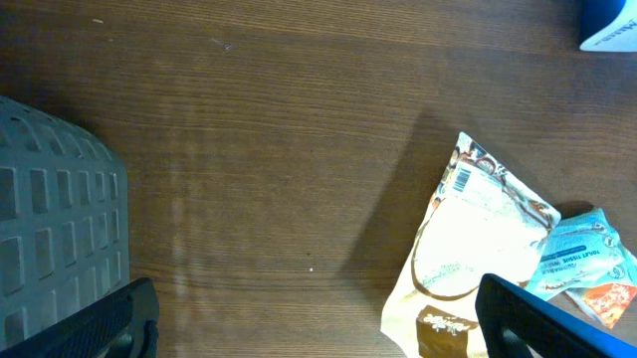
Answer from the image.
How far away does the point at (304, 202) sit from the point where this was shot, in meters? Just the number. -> 0.335
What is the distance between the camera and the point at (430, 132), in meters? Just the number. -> 0.344
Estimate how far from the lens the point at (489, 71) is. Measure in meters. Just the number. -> 0.348
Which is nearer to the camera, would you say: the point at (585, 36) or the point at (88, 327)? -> point at (88, 327)
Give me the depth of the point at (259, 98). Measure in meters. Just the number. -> 0.329
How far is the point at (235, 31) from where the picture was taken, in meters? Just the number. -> 0.326
